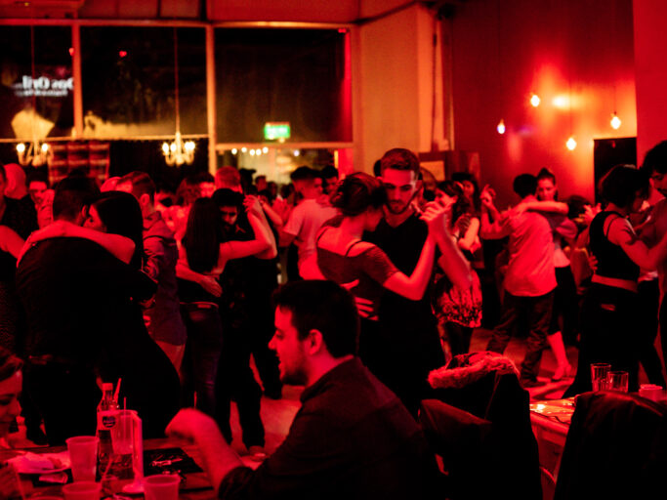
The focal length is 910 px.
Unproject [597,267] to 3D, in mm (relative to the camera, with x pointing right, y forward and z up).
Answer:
(1482, 5147, -96)

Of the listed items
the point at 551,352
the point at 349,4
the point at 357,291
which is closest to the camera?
the point at 357,291

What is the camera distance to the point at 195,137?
12.8m

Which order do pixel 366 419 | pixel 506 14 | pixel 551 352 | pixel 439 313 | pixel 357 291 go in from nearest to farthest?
1. pixel 366 419
2. pixel 357 291
3. pixel 439 313
4. pixel 551 352
5. pixel 506 14

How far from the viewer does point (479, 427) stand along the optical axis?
2.39 metres

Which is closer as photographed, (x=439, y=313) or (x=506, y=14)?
(x=439, y=313)

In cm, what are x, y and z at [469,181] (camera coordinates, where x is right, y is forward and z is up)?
(124, 833, 63)

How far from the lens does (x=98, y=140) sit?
1240 centimetres

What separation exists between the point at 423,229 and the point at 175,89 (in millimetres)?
9338

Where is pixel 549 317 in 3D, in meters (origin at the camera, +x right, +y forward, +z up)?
(1.68, 7.11, -0.53)

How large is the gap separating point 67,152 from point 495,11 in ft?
19.4

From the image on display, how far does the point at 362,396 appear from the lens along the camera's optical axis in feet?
7.32

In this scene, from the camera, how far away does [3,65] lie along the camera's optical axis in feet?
39.8

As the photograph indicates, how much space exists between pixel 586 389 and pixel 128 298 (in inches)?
96.8

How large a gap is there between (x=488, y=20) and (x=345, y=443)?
9957 mm

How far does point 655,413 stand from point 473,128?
9.79 meters

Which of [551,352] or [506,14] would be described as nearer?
[551,352]

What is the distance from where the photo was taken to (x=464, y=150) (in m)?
11.8

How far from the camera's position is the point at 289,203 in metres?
11.5

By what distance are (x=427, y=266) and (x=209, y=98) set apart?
958 cm

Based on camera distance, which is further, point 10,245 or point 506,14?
point 506,14

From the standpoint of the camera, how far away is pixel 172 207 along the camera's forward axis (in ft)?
27.0

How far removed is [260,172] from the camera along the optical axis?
42.9 feet
